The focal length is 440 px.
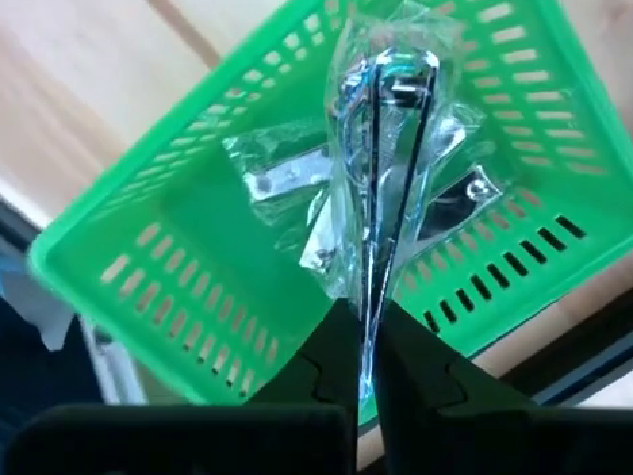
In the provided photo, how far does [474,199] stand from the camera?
0.545 feet

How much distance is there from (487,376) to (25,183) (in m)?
0.190

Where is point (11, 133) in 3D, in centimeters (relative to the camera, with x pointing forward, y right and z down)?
(17.3, -11.9, -4.1)

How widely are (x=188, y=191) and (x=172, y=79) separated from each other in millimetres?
42

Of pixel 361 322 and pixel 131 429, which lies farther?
pixel 361 322

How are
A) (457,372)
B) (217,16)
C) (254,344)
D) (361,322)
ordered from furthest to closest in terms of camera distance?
(254,344) → (217,16) → (361,322) → (457,372)

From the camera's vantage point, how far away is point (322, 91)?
0.160 metres

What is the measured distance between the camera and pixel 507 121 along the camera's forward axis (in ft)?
0.506

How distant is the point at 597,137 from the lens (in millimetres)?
120

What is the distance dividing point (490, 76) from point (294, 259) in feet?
0.329

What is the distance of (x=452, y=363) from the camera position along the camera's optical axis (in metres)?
0.070

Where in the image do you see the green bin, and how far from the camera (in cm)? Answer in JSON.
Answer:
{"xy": [161, 228], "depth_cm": 17.2}

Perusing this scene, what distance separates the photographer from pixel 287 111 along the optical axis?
0.532ft

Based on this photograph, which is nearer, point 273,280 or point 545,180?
point 545,180

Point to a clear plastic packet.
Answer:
(380, 145)

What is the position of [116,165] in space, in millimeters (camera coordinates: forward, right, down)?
(117, -53, -19)

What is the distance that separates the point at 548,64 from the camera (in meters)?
0.116

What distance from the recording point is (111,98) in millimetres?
168

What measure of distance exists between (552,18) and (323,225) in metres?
0.100
